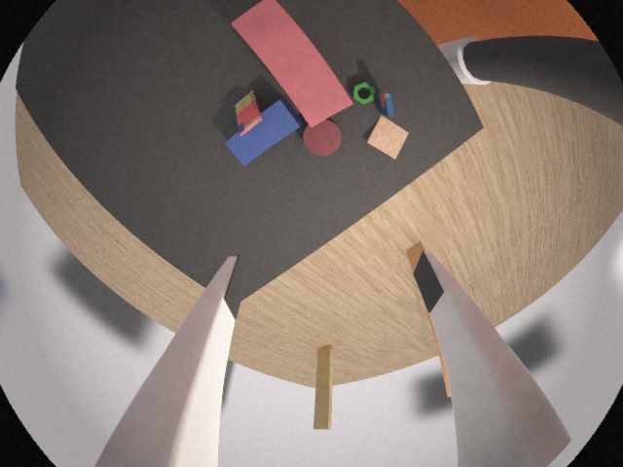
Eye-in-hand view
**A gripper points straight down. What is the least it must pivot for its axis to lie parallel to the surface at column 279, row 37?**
90°

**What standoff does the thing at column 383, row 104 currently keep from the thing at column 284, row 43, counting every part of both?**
2.0 inches

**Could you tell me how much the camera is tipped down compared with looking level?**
53°

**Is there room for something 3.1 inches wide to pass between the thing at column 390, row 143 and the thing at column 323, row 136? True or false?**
False

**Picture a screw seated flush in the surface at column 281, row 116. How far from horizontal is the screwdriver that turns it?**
90°

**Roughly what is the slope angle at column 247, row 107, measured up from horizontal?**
50°

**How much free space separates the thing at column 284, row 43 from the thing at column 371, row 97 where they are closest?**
0.5 inches

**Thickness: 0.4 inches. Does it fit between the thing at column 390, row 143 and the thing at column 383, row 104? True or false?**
False

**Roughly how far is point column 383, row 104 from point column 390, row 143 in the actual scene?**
3.1 inches

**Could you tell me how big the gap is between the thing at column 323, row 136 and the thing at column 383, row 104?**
2.9 inches

